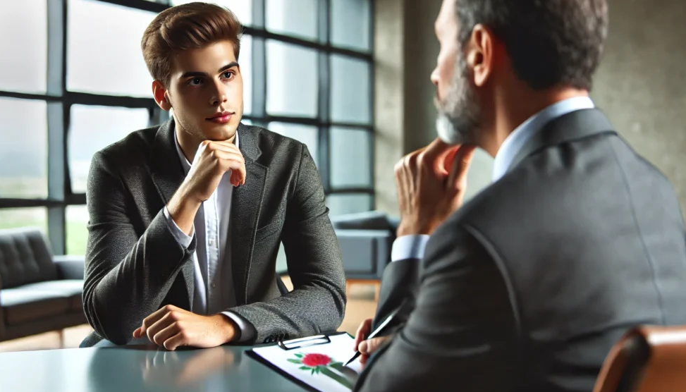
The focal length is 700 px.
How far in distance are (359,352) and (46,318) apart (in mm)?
3863

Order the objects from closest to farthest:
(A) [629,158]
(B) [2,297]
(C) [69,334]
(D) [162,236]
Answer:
1. (A) [629,158]
2. (D) [162,236]
3. (B) [2,297]
4. (C) [69,334]

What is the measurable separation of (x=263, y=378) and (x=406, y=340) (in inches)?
19.8

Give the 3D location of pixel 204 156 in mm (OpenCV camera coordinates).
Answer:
(-337, -95, 1714)

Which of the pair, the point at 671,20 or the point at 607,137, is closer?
the point at 607,137

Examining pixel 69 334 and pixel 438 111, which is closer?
pixel 438 111

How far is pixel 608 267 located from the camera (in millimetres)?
786

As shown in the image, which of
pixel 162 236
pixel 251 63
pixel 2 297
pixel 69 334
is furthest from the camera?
pixel 251 63

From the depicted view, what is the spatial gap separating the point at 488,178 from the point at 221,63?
7.81 m

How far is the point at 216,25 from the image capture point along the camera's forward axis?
1.84 m

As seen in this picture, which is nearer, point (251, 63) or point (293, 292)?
point (293, 292)

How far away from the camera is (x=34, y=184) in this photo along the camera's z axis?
18.5 ft

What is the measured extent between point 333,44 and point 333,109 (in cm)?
84

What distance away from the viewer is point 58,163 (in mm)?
5633

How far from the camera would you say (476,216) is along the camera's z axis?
78cm

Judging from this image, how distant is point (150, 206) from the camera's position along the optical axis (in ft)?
6.15

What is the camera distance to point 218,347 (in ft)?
4.90

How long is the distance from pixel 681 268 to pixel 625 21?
8.76 meters

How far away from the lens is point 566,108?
91cm

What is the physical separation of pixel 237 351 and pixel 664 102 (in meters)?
8.39

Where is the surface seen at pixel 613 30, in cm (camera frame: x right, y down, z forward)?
(339, -207, 884)

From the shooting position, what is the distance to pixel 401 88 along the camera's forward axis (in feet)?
31.7

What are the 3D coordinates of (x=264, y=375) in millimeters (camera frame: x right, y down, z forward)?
(-142, 327, 1281)
